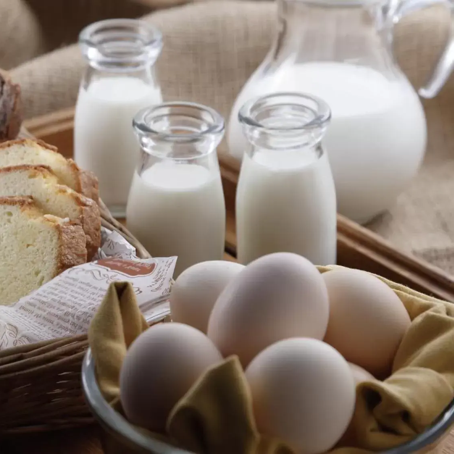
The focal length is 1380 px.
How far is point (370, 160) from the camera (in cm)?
88.3
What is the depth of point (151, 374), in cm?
55.3
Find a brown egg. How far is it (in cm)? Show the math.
Position in the image: (268, 306)
Edge pixels: (210, 339), (320, 277)
Span in the image = √((320 - 210)² + (339 - 277)²) = 126 px
Physical span ≈ 5.2 cm
Distance = focal length × physical span / span in the image = 1380 × 5.2 / 126 = 57.0 cm
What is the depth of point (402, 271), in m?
0.82
